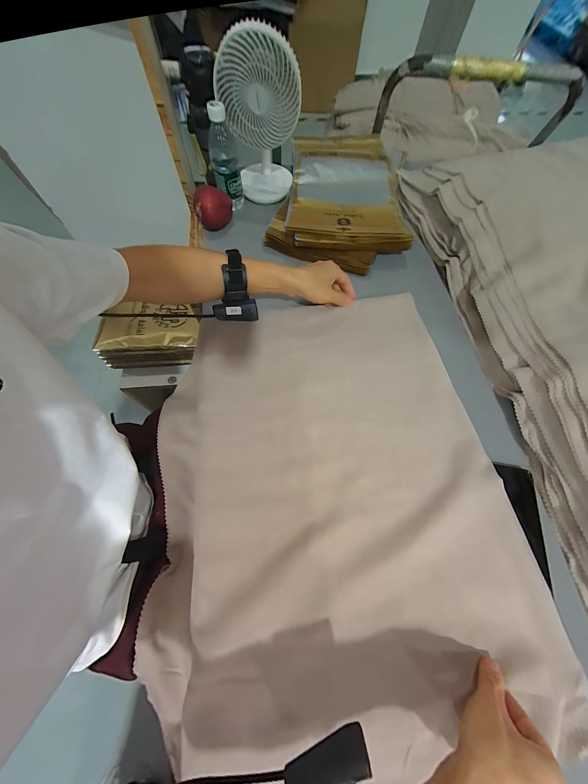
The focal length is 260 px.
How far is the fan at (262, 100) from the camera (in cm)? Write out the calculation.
Endpoints: (256, 19), (256, 203)
Physical span: about 38.4 cm
Span in pixels = 203 - 19 = 184 px
Distance from the camera = focal length * physical span / span in pixels = 260 * 38.4 / 184 = 54.3 cm
